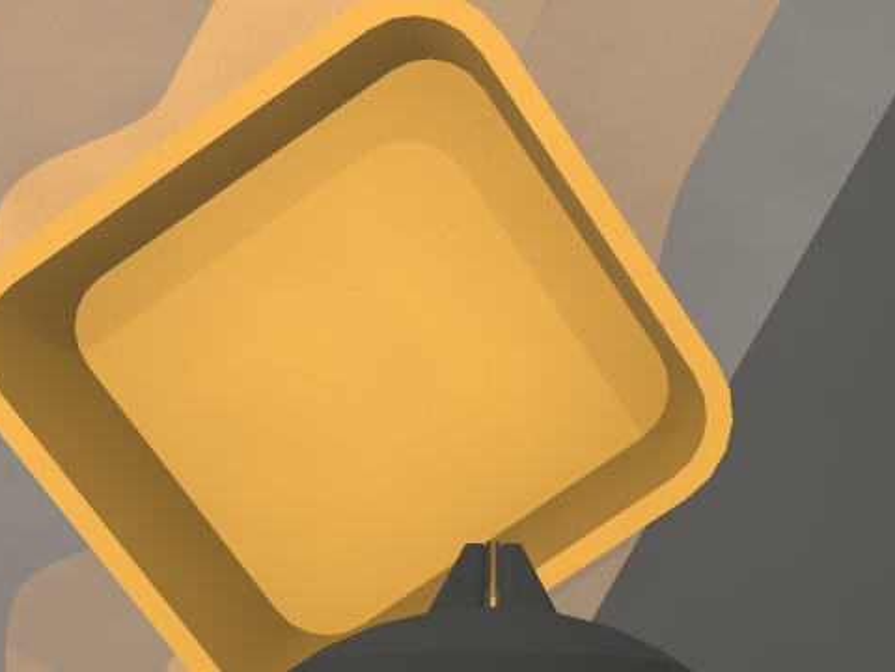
Left or right: which way must the jaws travel to line up with the tray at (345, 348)? Answer: left
In the photo, does the surface at (151, 460) appear to the left of the hand? Answer: yes
in my own camera frame should I move up or down so I'm pointing straight at the tray Answer: up
